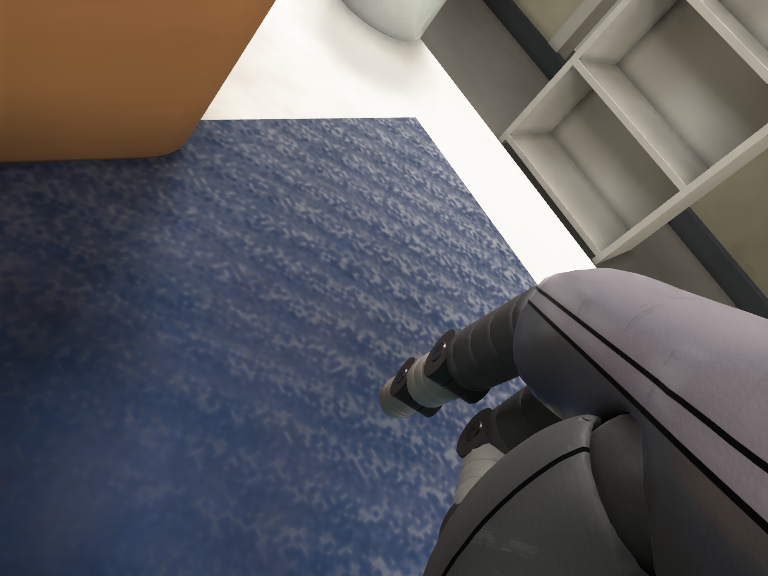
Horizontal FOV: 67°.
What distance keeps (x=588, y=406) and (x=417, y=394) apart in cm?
9.4

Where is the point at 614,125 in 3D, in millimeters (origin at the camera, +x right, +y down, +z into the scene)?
(873, -616, 2213)

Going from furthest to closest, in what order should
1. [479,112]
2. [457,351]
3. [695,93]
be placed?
[479,112] > [695,93] > [457,351]

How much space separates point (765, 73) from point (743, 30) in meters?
0.30

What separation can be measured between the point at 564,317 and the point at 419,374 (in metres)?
0.08

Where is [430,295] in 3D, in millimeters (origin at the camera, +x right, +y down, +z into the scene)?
(28, 5, 357)

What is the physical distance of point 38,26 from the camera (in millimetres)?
202

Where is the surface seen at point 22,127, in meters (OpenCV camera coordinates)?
(-0.147, -0.065, 0.238)

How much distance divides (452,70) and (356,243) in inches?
86.37

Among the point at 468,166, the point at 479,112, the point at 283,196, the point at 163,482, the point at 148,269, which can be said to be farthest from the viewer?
the point at 479,112

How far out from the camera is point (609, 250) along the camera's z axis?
2.02 m

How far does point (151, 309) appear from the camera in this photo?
254 millimetres

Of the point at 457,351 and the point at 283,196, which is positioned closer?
the point at 457,351

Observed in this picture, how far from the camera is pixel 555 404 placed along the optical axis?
0.10 meters

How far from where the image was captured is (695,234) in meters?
2.58

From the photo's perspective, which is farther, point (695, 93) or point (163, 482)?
point (695, 93)

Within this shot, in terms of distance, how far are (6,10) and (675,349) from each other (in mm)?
222

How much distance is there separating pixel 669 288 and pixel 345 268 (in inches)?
9.60

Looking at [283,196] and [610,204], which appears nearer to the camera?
[283,196]

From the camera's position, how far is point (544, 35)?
289.3cm

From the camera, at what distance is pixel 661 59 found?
2.05m

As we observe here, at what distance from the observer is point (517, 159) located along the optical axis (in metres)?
2.21

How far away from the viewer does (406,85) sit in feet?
1.65
